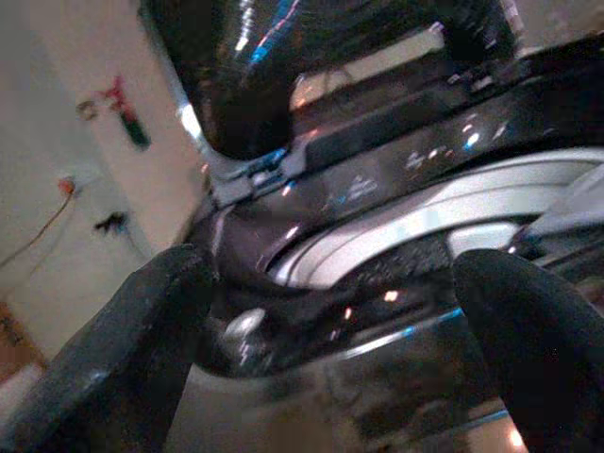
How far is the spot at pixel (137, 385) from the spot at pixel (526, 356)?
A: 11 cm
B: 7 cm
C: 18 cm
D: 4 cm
B
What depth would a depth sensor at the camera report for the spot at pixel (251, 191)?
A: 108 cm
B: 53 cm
B
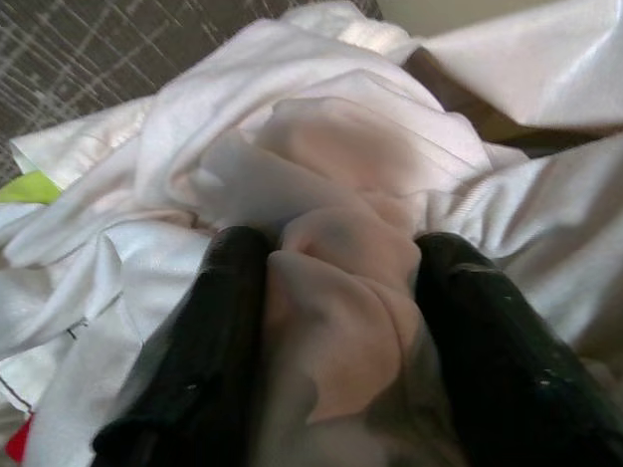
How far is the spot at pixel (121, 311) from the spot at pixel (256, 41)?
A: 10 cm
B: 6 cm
A
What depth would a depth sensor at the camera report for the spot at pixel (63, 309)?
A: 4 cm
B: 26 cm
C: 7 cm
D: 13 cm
D
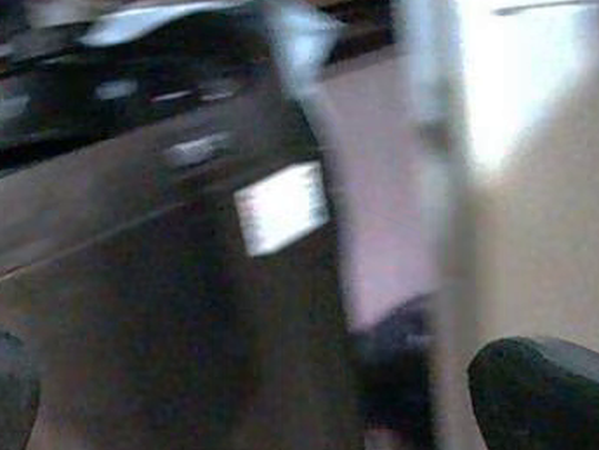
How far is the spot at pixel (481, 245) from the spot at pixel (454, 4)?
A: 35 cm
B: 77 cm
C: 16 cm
C
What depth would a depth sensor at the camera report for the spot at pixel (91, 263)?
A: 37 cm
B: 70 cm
A
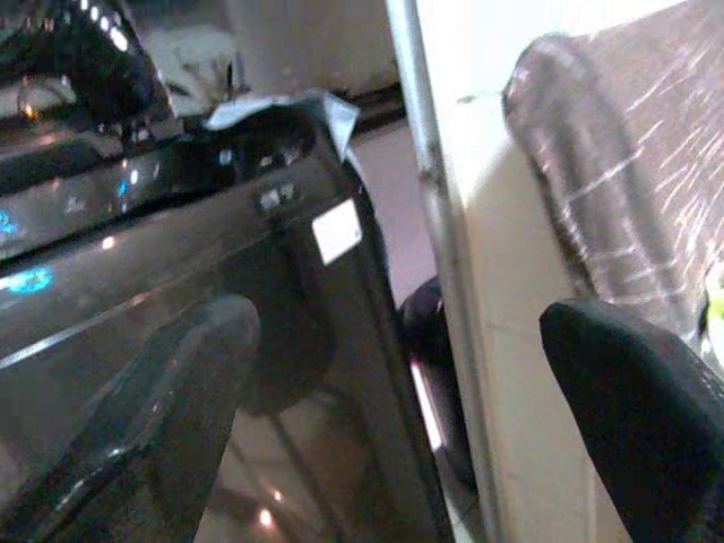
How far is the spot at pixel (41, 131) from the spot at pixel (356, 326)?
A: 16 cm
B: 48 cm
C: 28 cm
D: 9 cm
B
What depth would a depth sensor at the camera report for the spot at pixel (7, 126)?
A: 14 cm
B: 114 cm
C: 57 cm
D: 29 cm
C
